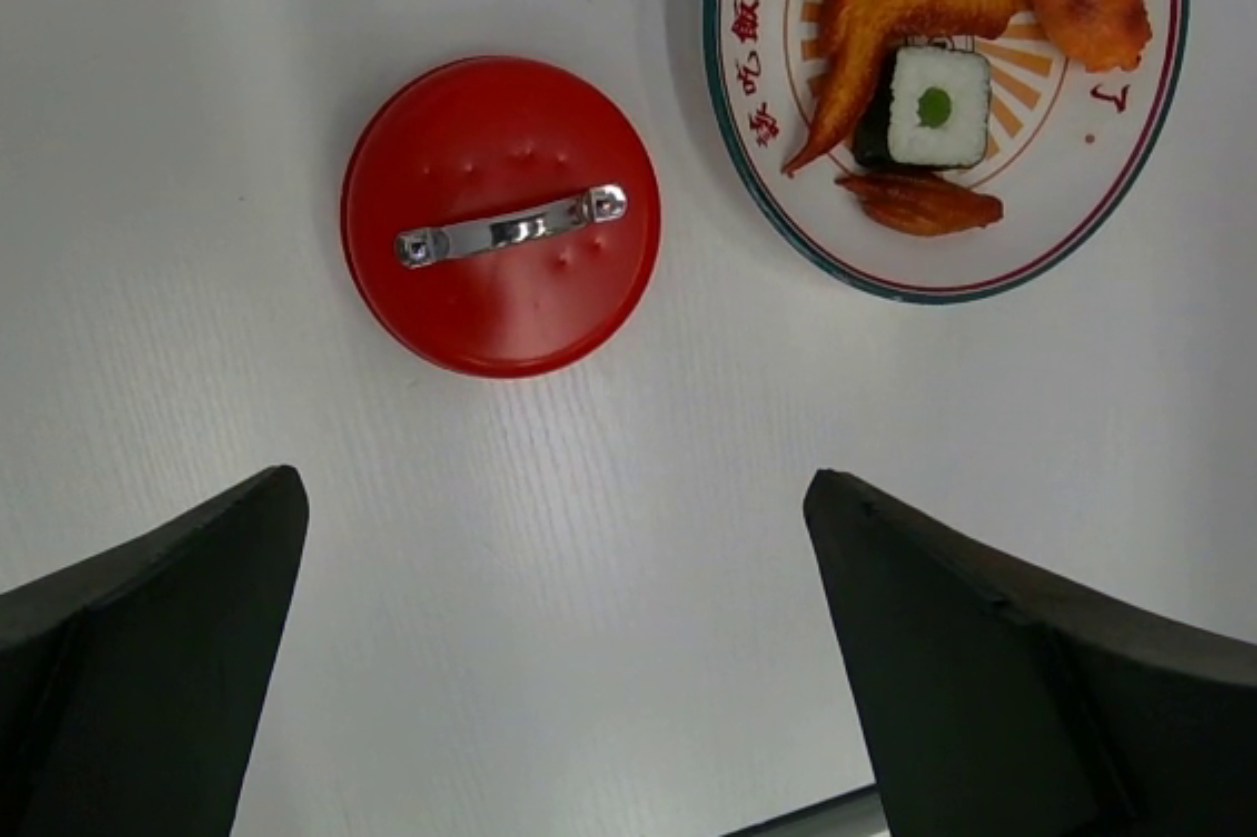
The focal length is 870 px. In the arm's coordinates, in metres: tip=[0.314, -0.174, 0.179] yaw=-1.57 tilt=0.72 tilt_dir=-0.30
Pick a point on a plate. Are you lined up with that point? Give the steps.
Plate: pixel (1071, 130)
Where the gripper would land if lowered straight down: (452, 356)
Gap right in the image ≈ 0.247 m
Gap up in the image ≈ 0.083 m
Image right, in the arm's axes = (cos(yaw), sin(yaw)) = (cos(-1.57), sin(-1.57)) = (0.001, -1.000)
Image up, in the arm's axes = (-sin(yaw), cos(yaw)) = (1.000, 0.001)
Move = gap right · image right + gap up · image up = 0.247 · (0.001, -1.000) + 0.083 · (1.000, 0.001) = (0.083, -0.247) m
Goal = tip + move = (0.314, -0.174) + (0.083, -0.247) = (0.397, -0.421) m
Length of the move = √(0.083² + (-0.247)²) = 0.261 m
Lined up (within 0.02 m)? 0.261 ≥ 0.02, so no
